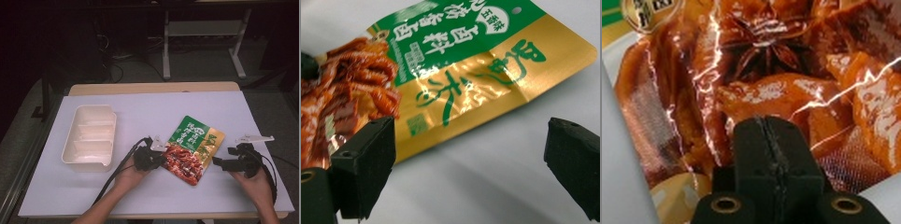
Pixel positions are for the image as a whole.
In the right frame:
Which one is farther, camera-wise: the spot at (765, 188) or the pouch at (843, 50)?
the pouch at (843, 50)
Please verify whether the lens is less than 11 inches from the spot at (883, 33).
yes
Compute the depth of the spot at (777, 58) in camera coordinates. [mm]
125 millimetres
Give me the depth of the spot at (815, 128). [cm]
11.6 centimetres
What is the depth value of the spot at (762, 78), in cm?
12.2 centimetres
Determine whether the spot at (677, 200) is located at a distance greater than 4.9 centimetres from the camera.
yes
